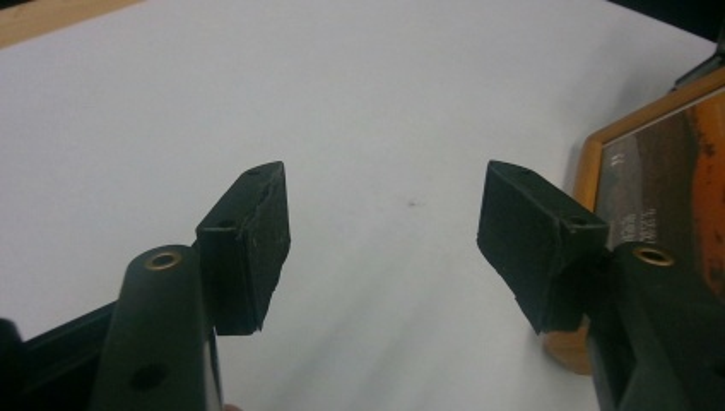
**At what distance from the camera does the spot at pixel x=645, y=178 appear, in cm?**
20.7

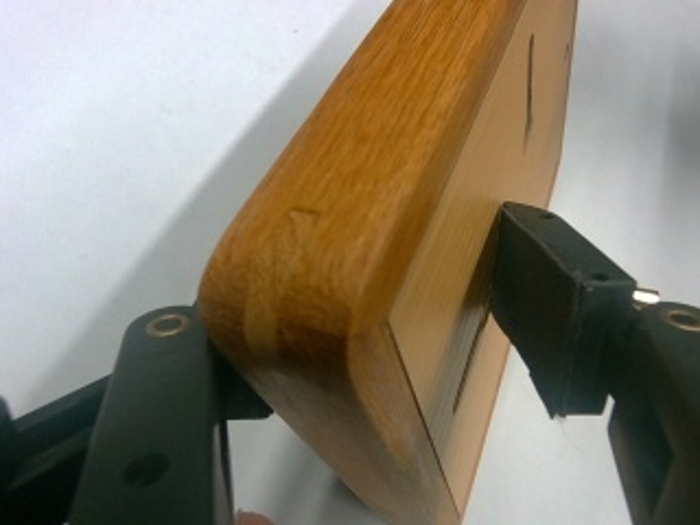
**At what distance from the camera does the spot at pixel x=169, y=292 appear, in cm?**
15.0

